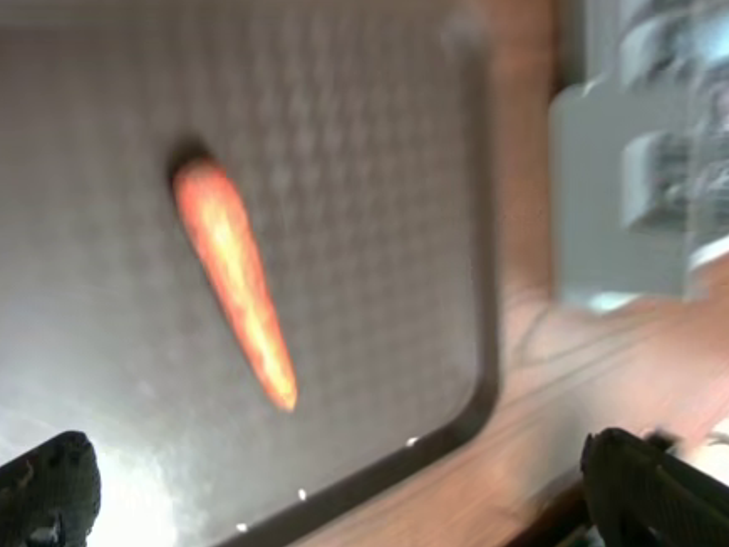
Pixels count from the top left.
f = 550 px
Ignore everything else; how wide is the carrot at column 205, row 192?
0.024 m wide.

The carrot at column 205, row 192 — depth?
Approximately 0.236 m.

